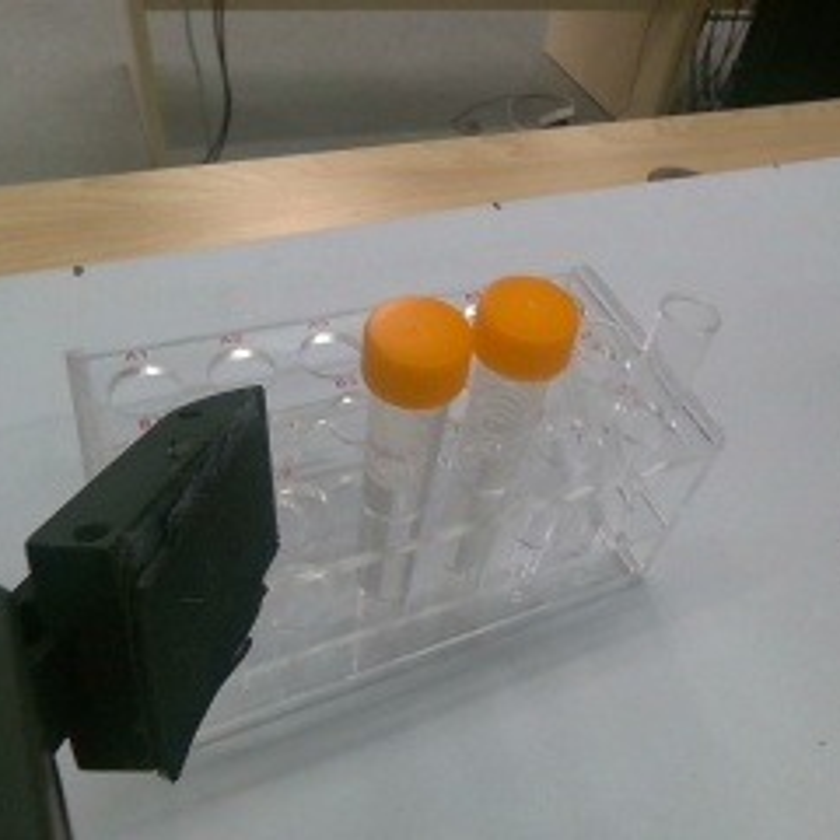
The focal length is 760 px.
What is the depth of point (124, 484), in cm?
7.2
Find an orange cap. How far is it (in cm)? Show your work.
Pixel: (418, 334)
Edges: (416, 299), (416, 407)
Size in pixels = 407 - 299 = 108 px
Physical size ≈ 2.1 cm
Distance = focal length × physical size / size in pixels = 760 × 2.1 / 108 = 14.8 cm
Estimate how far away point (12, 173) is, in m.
1.484
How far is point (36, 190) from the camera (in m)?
0.382
